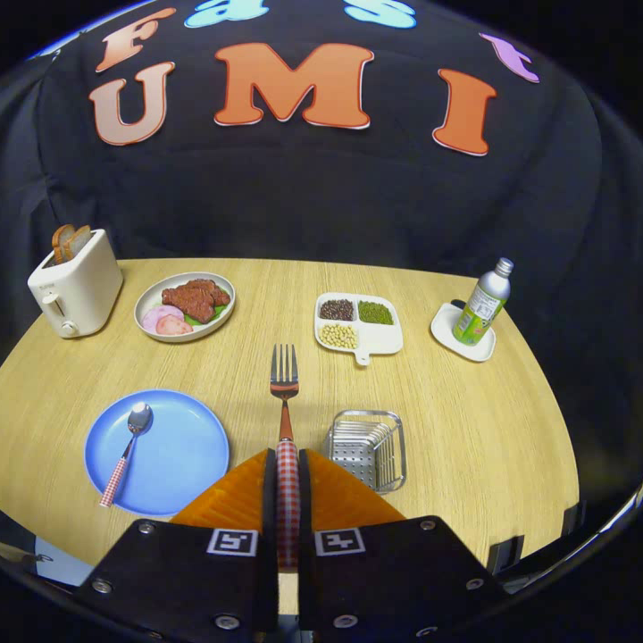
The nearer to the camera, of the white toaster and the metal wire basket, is the metal wire basket.
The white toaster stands 16.6 centimetres high.
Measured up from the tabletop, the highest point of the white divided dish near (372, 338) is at 2.0 centimetres.
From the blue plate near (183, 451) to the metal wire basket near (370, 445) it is 23.1 centimetres.
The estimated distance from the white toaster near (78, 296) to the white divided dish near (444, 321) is 66.7 centimetres.
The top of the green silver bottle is 18.6 centimetres above the tabletop.
